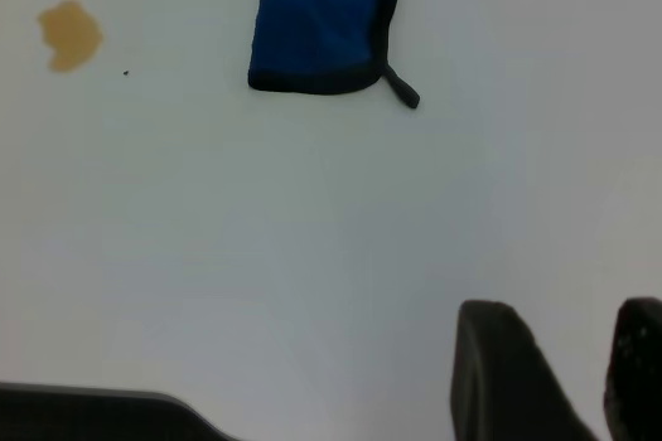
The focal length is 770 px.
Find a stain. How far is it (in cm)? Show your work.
Position in the image: (71, 30)
Opposite edges: (48, 45), (95, 21)
Span in pixels = sqrt((95 - 48)^2 + (45 - 21)^2) = 53 px
True span: about 4.2 cm
Distance = focal length * true span / span in pixels = 770 * 4.2 / 53 = 61.0 cm
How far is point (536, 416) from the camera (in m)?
0.087
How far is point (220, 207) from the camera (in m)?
0.529
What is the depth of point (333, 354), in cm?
47.1
